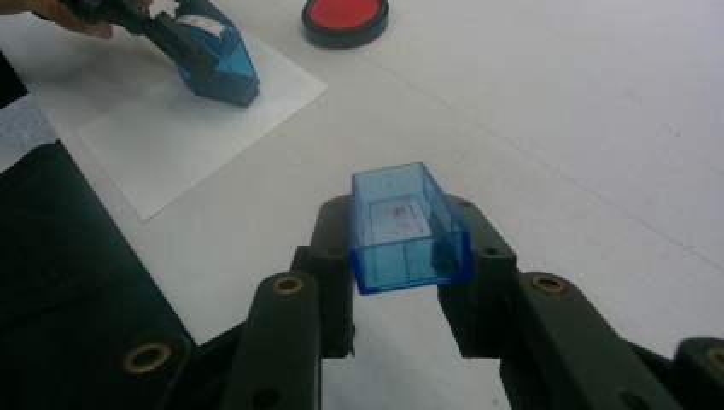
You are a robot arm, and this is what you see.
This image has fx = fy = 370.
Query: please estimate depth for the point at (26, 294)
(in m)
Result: 0.198
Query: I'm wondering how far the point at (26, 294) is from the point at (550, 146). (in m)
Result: 0.305
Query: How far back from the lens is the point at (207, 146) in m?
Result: 0.243
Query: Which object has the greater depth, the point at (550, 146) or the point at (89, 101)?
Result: point at (89, 101)
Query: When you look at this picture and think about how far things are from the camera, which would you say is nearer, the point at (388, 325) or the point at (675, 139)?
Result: point at (388, 325)
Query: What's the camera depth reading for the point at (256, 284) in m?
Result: 0.191
